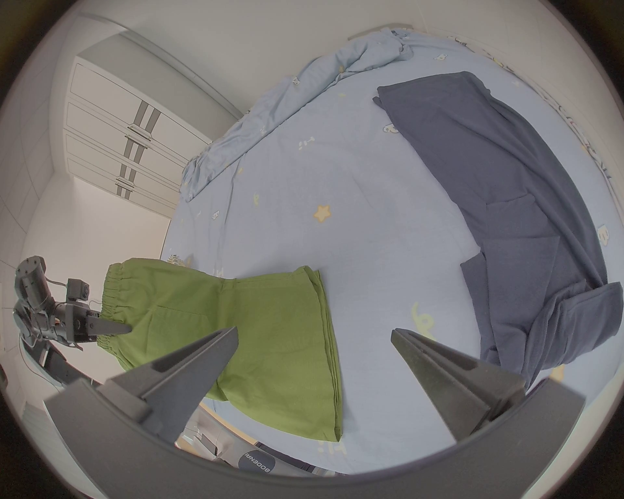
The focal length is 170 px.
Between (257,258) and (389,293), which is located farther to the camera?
(257,258)

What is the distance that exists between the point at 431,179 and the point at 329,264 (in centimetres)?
20.7

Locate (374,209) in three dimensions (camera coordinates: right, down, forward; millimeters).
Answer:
(98, -64, 249)

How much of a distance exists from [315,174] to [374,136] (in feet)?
0.486

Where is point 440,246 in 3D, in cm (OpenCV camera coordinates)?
(16.4, -0.4, 18.2)

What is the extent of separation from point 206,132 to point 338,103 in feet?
3.841

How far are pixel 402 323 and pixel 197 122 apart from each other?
1.618 metres

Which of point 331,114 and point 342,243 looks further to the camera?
point 331,114

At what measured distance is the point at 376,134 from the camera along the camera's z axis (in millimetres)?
288

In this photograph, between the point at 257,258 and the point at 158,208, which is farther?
the point at 158,208

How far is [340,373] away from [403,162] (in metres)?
0.339

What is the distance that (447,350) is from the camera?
0.176ft

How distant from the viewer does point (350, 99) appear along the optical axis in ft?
1.222

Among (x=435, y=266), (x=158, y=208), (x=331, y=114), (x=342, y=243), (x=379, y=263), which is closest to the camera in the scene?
(x=435, y=266)

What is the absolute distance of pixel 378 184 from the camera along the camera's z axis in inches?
10.12

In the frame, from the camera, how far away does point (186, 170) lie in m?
0.944

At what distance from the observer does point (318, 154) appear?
35.7cm

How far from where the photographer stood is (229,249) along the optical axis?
433 mm

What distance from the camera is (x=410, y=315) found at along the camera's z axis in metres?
0.179

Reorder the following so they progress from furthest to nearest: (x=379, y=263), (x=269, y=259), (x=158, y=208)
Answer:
(x=158, y=208), (x=269, y=259), (x=379, y=263)

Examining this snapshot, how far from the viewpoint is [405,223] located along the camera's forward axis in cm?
21.6

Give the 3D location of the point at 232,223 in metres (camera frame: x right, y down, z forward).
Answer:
(-0.235, -0.080, 0.468)

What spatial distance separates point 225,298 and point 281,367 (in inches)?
7.50
